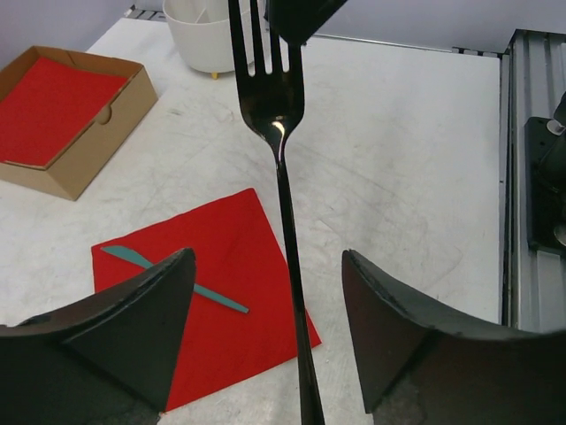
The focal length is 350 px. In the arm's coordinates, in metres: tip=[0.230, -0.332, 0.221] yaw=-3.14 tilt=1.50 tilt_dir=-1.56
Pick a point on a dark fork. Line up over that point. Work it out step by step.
Dark fork: pixel (271, 97)
Going straight down, the gripper lands at: (294, 364)
Gap right in the image ≈ 0.006 m (measured in the arm's xy plane; from this camera angle, the point appears left of the landing spot)
Gap up in the image ≈ 0.034 m
Image right, in the arm's axes = (cos(yaw), sin(yaw)) = (cos(-3.14), sin(-3.14)) = (-1.000, -0.002)
Image up, in the arm's axes = (-sin(yaw), cos(yaw)) = (0.002, -1.000)
Move = gap right × image right + gap up × image up = 0.006 × (-1.000, -0.002) + 0.034 × (0.002, -1.000) = (-0.006, -0.034) m
New position = tip + move = (0.230, -0.332) + (-0.006, -0.034) = (0.224, -0.366) m
Length of the move = √((-0.006)² + (-0.034)²) = 0.035 m
Already lined up (within 0.02 m)? 0.035 ≥ 0.02, so no
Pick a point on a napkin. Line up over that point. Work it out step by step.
Napkin: pixel (228, 345)
Going straight down, the gripper lands at: (294, 364)
Gap right in the image ≈ -0.063 m
Gap up in the image ≈ 0.016 m
Image right, in the arm's axes = (cos(yaw), sin(yaw)) = (cos(-3.14), sin(-3.14)) = (-1.000, -0.002)
Image up, in the arm's axes = (-sin(yaw), cos(yaw)) = (0.002, -1.000)
Move = gap right × image right + gap up × image up = -0.063 × (-1.000, -0.002) + 0.016 × (0.002, -1.000) = (0.063, -0.016) m
New position = tip + move = (0.230, -0.332) + (0.063, -0.016) = (0.293, -0.348) m
Length of the move = √(0.063² + (-0.016)²) = 0.065 m
Already lined up (within 0.02 m)? 0.065 ≥ 0.02, so no
